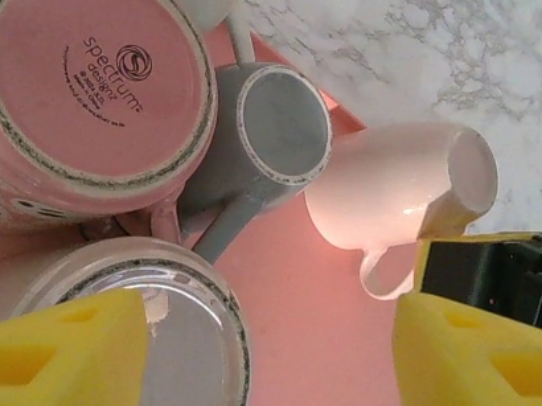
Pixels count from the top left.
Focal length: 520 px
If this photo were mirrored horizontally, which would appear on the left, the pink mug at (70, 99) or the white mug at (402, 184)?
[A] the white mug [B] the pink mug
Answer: [A]
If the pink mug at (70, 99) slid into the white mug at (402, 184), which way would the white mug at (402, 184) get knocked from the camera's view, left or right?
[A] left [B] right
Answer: [B]
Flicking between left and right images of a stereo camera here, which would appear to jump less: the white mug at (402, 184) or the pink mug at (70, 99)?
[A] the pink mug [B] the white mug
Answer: [B]
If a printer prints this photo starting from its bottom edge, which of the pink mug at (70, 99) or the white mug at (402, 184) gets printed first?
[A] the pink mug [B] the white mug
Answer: [B]
